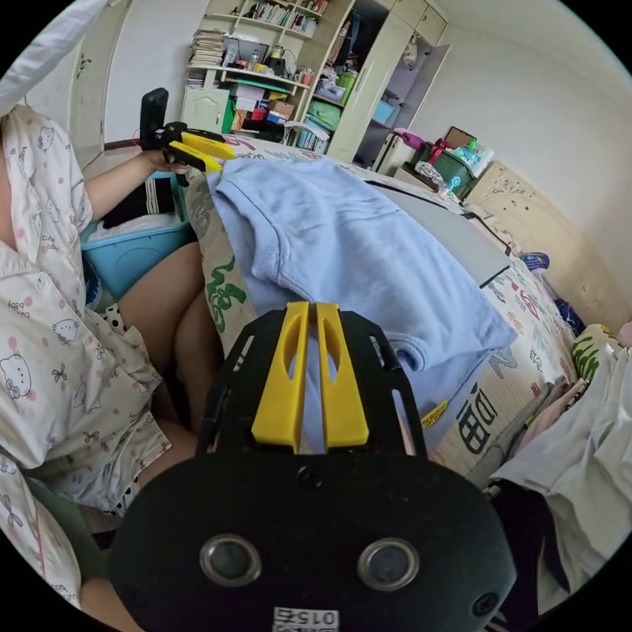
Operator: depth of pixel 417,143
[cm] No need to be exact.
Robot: The depth is 209 cm.
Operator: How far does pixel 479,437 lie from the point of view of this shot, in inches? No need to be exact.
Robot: That's 9 in.
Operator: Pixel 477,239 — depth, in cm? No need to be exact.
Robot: 98 cm, roughly.
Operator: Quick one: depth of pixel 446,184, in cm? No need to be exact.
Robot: Somewhere near 189 cm.
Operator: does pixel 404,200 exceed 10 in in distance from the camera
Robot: yes
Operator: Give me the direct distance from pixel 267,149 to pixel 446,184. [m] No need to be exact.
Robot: I get 2.15 m.
